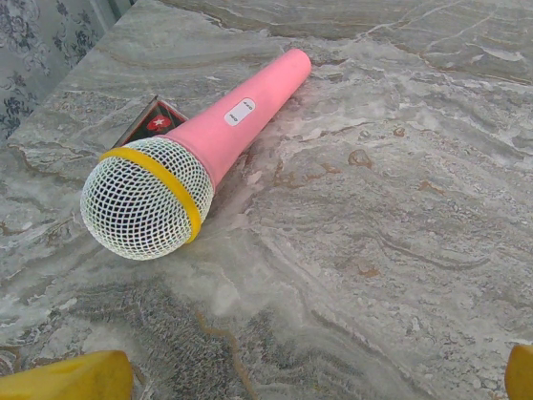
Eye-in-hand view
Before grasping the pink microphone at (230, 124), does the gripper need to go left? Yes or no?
yes

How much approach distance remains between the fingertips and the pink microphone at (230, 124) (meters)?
0.130m from the fingertips.

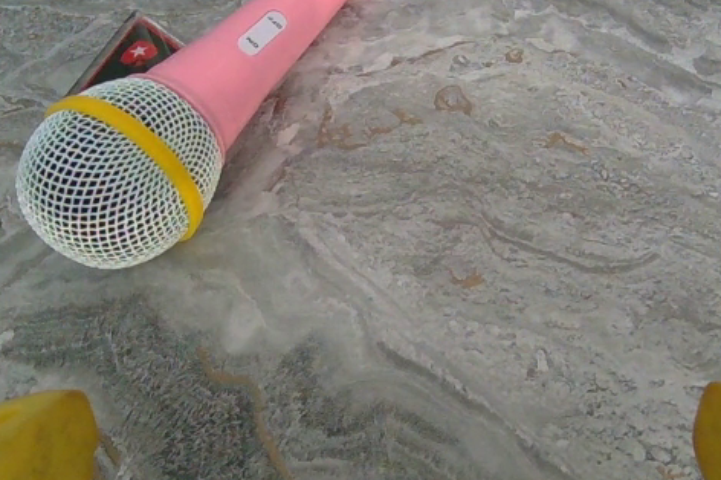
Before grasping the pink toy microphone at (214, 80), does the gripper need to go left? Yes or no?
yes

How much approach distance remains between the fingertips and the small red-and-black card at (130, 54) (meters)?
0.173m from the fingertips.

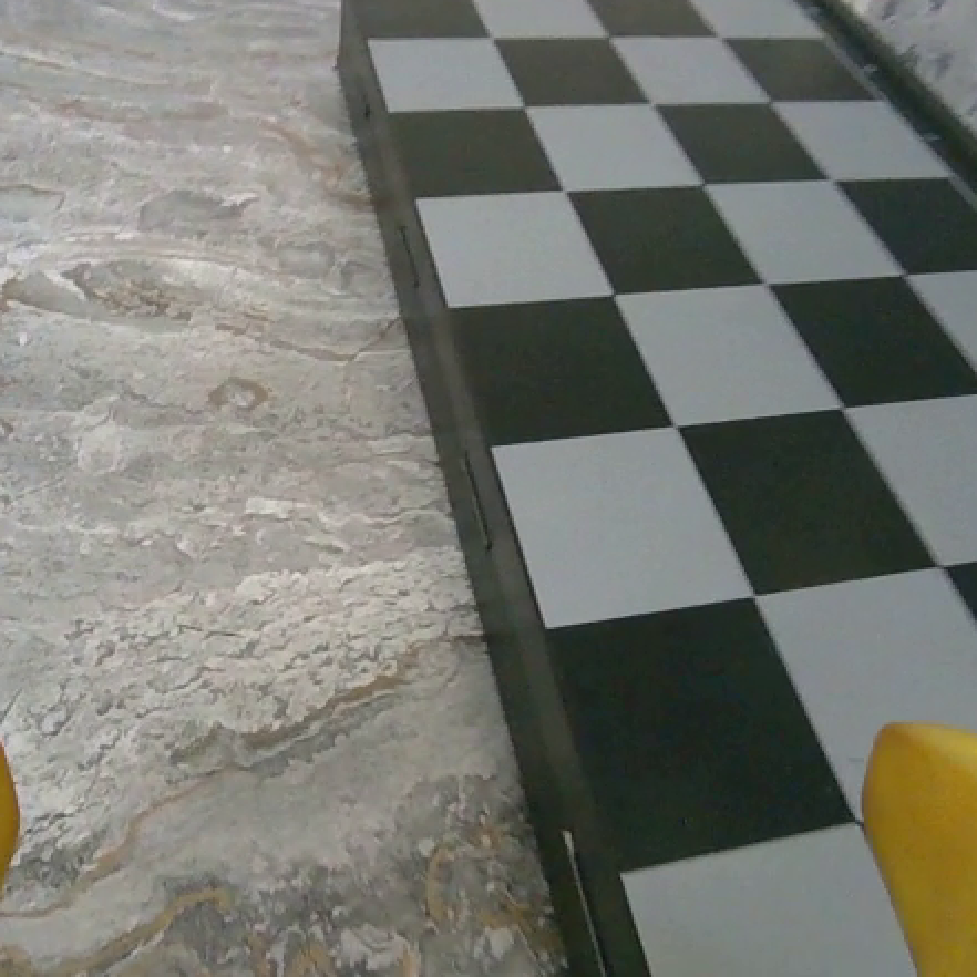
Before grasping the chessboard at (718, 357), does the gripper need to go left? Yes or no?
no

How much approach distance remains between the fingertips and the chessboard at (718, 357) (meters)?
0.114m from the fingertips.

